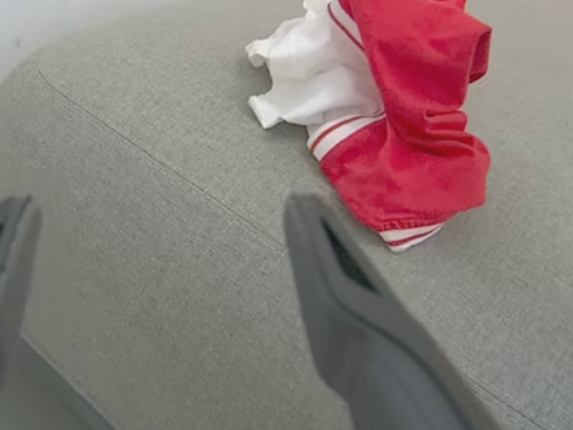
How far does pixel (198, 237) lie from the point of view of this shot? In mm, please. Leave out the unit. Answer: 388
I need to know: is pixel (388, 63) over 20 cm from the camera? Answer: yes
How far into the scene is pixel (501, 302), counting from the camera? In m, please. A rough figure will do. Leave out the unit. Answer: 0.38
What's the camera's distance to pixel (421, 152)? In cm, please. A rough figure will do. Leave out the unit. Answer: 40
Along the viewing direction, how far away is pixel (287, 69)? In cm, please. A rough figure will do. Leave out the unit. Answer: 43
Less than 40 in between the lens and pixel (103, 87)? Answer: yes
